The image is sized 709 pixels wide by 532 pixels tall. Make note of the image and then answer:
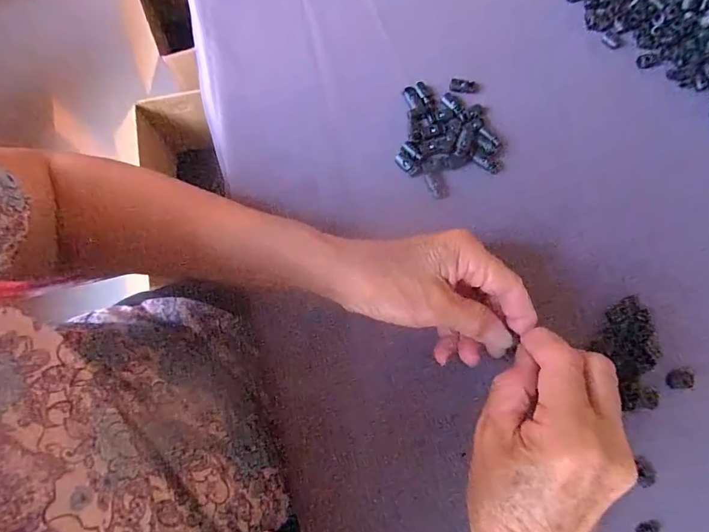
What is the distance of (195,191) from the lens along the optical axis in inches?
11.31

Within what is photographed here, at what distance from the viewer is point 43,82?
1316 millimetres

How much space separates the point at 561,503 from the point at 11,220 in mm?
324

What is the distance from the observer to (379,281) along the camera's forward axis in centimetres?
24.0

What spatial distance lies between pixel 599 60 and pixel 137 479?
0.471 meters

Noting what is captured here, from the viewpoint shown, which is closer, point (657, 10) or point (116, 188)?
point (116, 188)

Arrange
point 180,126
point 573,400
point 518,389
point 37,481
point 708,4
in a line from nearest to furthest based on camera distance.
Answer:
point 37,481 < point 573,400 < point 518,389 < point 708,4 < point 180,126

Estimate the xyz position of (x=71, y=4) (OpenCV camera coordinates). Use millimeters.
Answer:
(-810, -748, 1205)

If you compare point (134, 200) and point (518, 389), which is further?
point (134, 200)

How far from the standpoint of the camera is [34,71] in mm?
1305

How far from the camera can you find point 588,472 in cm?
18.0

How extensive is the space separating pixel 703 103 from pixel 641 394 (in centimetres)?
25.9

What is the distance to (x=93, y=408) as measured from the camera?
8.16 inches

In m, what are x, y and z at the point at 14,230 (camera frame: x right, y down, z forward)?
(-0.198, -0.020, 0.242)

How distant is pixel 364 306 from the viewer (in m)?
0.249

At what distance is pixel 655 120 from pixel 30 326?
19.27 inches

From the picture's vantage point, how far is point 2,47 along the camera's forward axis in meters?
1.270

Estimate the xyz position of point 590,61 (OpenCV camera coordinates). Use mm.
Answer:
(215, -185, 380)

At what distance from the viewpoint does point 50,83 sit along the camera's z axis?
1312 millimetres

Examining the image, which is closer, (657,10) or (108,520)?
(108,520)

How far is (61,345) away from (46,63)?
59.01 inches

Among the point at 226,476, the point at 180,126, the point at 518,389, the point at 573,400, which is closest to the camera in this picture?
the point at 573,400

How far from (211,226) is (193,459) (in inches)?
5.89
